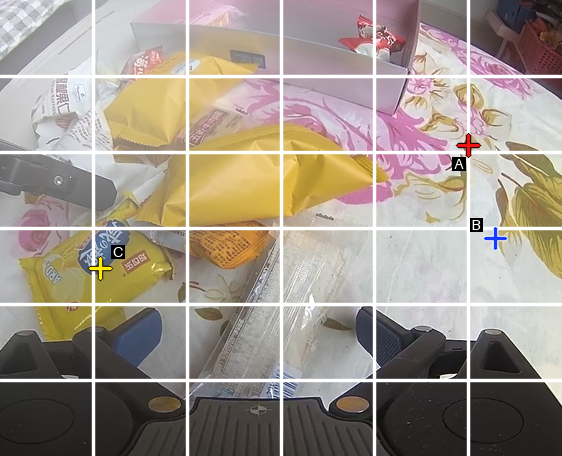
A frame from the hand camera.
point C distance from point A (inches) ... 11.1
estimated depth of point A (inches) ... 9.1
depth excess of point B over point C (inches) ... 1.6
